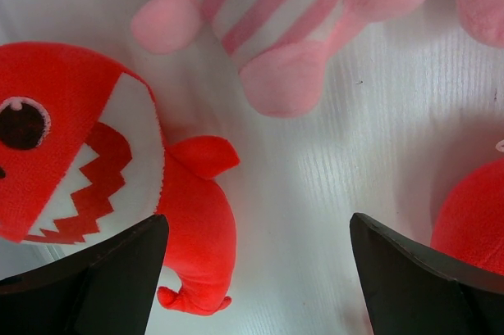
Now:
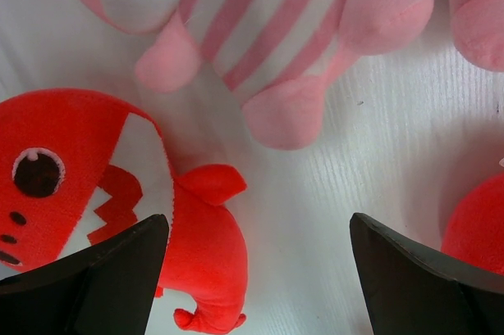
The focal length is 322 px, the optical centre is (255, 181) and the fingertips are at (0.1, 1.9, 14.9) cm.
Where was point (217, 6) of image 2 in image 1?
out of view
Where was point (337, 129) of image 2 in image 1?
[335, 108]
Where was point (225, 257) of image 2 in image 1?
[213, 232]
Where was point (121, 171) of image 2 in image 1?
[110, 130]
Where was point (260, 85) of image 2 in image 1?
[260, 47]
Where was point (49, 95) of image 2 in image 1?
[38, 47]
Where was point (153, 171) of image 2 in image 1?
[144, 135]
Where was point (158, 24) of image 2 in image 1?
out of view
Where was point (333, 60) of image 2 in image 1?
[337, 25]
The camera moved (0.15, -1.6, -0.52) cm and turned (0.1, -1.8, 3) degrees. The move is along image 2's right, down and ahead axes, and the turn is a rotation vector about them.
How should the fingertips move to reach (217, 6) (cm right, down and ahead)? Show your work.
In image 1: out of view, so can't triangulate
Estimated depth ≈ 13.7 cm
Right of the camera = (x − centre x) × depth ÷ focal length = (217 − 255) × 13.7 ÷ 322 = -1.6 cm
Down from the camera = (y − centre y) × depth ÷ focal length = (6 − 181) × 13.7 ÷ 322 = -7.4 cm
From the fingertips = (right, down, depth) − fingertips = (-1.6, -7.4, 13.7) − (0.1, 1.9, 14.9) = (-1.7, -9.3, -1.2) cm
Between the fingers? no
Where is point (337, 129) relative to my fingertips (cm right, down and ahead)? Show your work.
In image 1: (335, 108)
Lens distortion: small
With the camera's turn undone = (335, 108) rotated by (-0.1, 1.8, -3) degrees = (342, 104)
Shift in y = 104 − 129 = -25 px
Pixels from centre = 104 − 181 = -77 px
Depth = (focal length × move down − pixels from centre × move ahead) ÷ shift = (322 × (-1.6) − (-77) × (-0.52)) ÷ (-25) = (-515.2 − 40.04) ÷ (-25) = -555.24 ÷ (-25) = 22.2 cm
Right of the camera = (x − centre x) × depth ÷ focal length = (337 − 255) × 22.2 ÷ 322 = 5.7 cm
Down from the camera = (y − centre y) × depth ÷ focal length = (129 − 181) × 22.2 ÷ 322 = -3.6 cm
From the fingertips = (right, down, depth) − fingertips = (5.7, -3.6, 22.2) − (0.1, 1.9, 14.9) = (5.6, -5.5, 7.3) cm
Between the fingers? no
